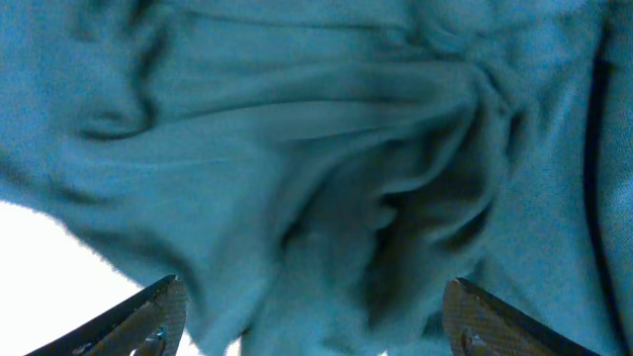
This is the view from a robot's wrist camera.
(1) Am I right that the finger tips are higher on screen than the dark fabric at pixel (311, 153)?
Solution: no
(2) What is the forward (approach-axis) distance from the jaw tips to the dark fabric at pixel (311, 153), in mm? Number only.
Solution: 91
